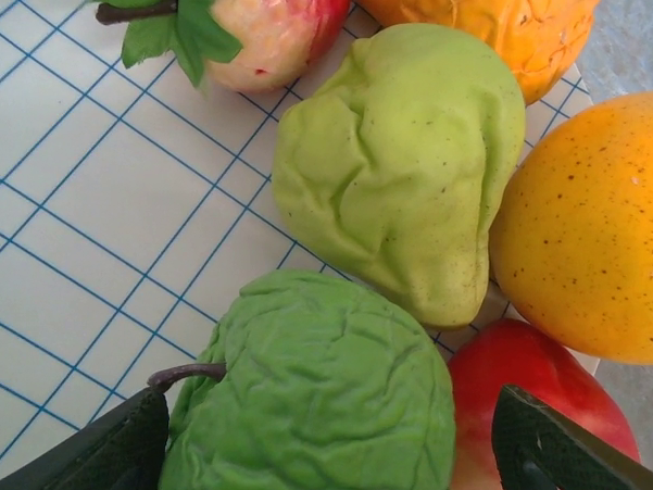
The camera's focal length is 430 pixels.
Prompt: If the green pear and the green apple swapped places, which one would move leftward in the picture, the green apple or the green pear?
Response: The green pear

Prompt: In a horizontally flipped copy of this image, which side of the green apple would the green pear be on, left or right?
Response: Left

Prompt: With y growing downward, would a filter keeping objects whose y is smaller than the y of the green pear keep the green apple?
Response: No

Prompt: Would a gripper entering from the right border of the photo reach the grid plate near x=76, y=196 sooner than one entering from the left border?
Response: No

